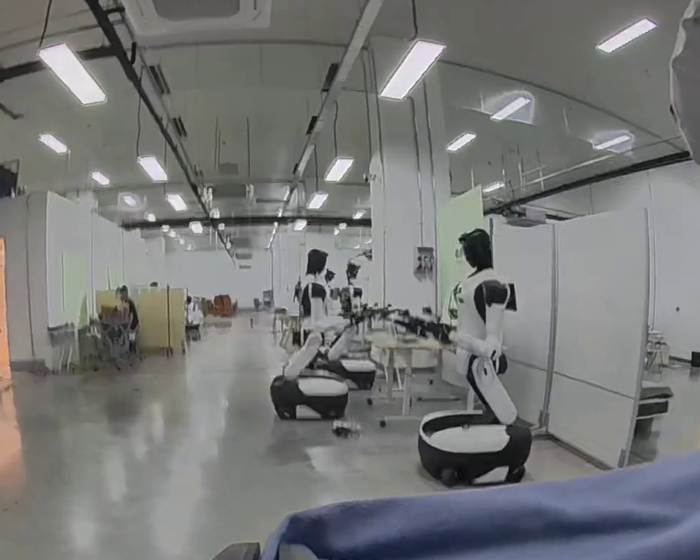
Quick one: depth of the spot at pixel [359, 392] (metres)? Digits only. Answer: 4.74
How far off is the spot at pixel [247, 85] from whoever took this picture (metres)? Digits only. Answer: 6.56
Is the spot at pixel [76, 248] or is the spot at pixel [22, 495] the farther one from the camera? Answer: spot at pixel [76, 248]
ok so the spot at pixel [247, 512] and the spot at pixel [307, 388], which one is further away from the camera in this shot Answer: spot at pixel [307, 388]
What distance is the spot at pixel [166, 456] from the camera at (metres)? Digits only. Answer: 2.60
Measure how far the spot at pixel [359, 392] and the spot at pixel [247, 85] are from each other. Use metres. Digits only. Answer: 5.34
